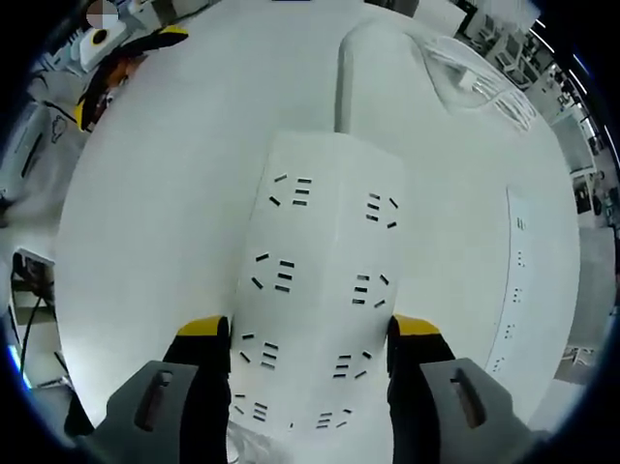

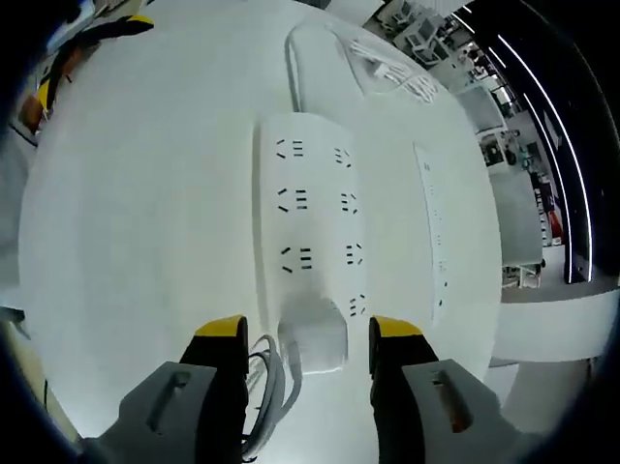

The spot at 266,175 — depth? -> 16.1cm
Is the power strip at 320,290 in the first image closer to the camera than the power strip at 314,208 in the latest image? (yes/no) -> yes
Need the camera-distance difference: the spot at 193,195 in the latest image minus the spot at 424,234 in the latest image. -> -11.4cm
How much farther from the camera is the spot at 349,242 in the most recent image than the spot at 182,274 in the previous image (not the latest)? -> 3.6cm
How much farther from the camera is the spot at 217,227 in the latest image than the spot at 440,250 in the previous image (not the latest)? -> 2.4cm
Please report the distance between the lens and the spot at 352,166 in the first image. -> 11.2cm
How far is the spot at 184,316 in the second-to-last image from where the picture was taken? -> 12.7cm
